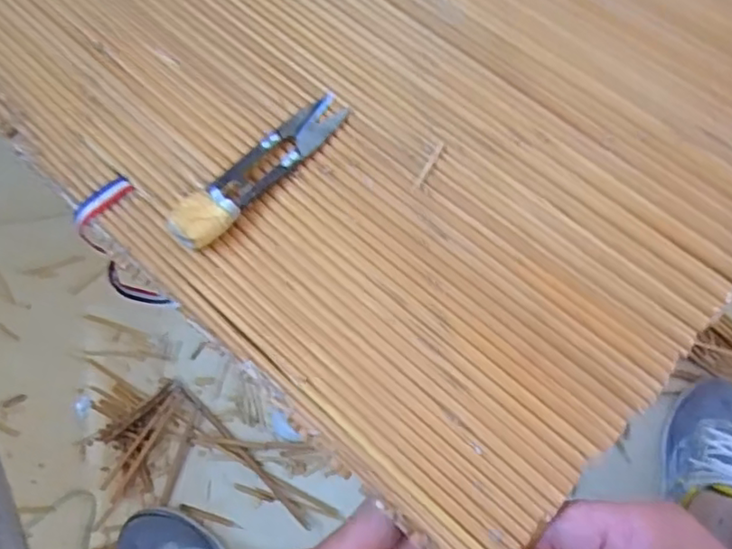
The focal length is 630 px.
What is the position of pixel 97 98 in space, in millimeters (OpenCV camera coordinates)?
(-138, -90, 322)

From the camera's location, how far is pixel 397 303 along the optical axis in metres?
0.278

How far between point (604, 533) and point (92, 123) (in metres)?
0.298

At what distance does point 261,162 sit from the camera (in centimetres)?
30.1

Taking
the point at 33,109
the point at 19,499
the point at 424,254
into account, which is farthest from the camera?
the point at 19,499

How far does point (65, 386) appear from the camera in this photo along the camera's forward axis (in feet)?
2.373

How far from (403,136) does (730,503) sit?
472 millimetres

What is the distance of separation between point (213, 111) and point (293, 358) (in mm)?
136

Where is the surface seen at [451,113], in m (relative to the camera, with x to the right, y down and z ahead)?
(0.042, -0.079, 0.307)

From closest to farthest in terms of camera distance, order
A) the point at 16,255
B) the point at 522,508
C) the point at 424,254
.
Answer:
the point at 522,508
the point at 424,254
the point at 16,255

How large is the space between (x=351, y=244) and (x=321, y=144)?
0.054 meters

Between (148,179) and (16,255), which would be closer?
(148,179)

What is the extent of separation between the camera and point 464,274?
278 mm

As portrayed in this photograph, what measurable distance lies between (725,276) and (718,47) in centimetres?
11.3

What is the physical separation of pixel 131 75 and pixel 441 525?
267 millimetres

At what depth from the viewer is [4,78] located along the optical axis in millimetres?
327

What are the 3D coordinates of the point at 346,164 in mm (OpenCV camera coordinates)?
(-9, -53, 303)

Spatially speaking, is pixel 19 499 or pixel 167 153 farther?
pixel 19 499

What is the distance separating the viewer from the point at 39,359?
739 mm

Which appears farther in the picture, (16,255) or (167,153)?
(16,255)

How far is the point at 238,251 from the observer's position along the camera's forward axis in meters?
0.290

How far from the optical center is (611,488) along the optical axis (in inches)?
26.25

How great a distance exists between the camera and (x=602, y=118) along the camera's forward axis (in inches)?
11.69
